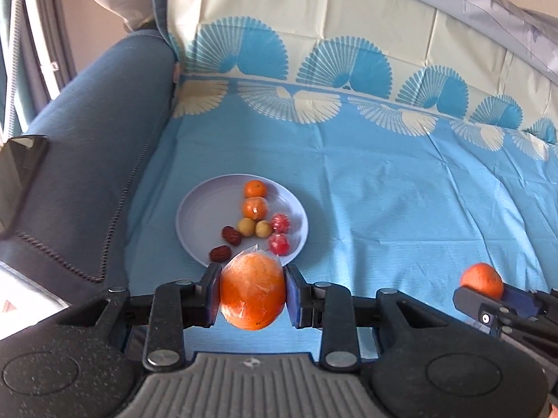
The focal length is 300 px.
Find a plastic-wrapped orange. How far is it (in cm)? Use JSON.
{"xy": [253, 284], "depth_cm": 12.8}
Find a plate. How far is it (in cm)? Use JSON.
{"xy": [212, 207], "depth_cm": 49.3}
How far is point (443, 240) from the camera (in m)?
0.479
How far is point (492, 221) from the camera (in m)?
0.515
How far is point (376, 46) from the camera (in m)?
0.699
